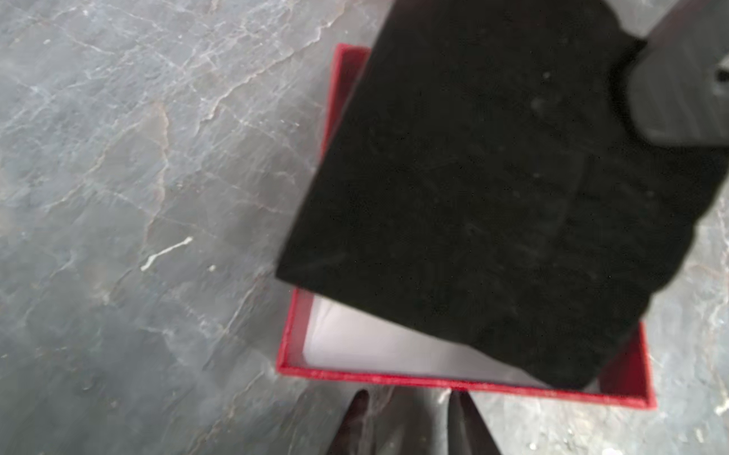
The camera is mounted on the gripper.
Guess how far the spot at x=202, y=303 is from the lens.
about 12.1 centimeters
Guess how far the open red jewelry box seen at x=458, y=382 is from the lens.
about 9.3 centimeters
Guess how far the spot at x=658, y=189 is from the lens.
about 6.9 centimeters
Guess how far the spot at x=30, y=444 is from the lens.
about 11.2 centimeters
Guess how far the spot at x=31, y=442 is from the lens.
about 11.2 centimeters
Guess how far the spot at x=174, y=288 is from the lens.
about 12.2 centimeters
